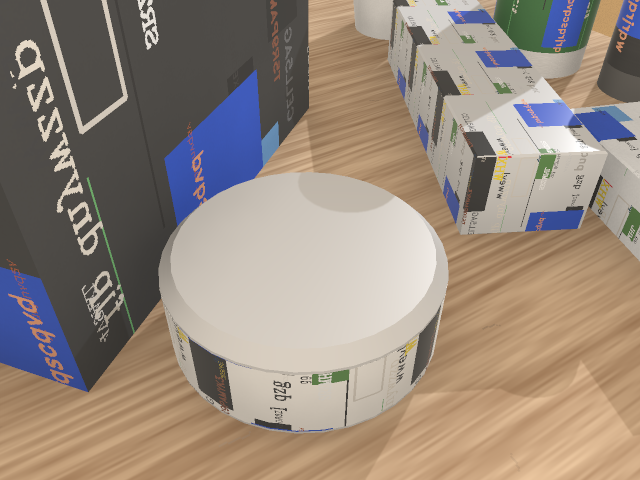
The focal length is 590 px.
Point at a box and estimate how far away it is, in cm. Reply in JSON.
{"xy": [490, 121], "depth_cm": 22.7}
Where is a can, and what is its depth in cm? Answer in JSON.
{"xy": [303, 300], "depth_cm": 15.6}
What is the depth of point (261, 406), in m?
0.154
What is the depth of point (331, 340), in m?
0.145
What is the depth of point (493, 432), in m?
0.165
